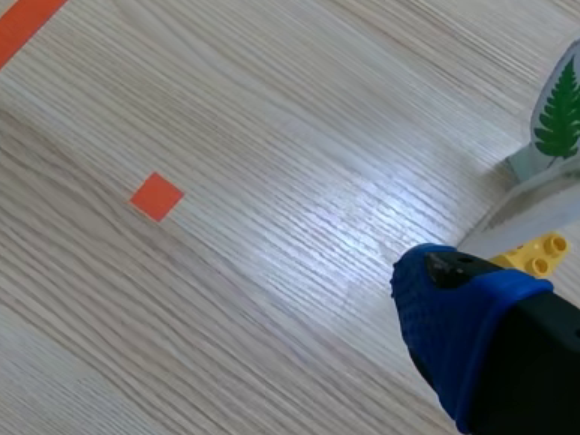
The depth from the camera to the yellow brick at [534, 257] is 0.30 meters.
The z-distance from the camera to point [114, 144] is 0.29 meters.
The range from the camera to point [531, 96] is 0.36 meters.
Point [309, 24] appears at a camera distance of 0.34 meters.
